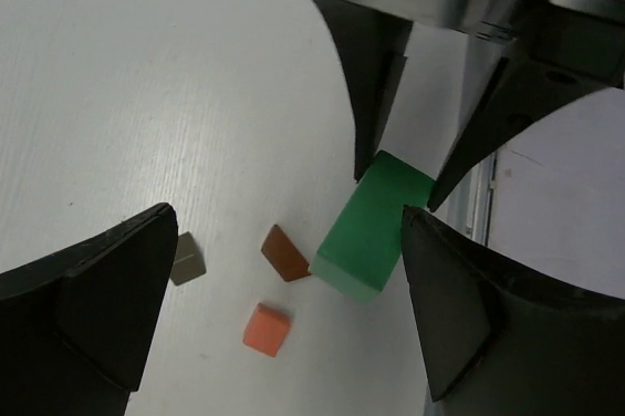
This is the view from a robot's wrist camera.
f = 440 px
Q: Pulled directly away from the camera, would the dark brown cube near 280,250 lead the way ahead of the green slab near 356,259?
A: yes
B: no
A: A
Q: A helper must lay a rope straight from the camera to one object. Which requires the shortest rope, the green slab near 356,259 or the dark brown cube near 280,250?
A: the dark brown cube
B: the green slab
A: B
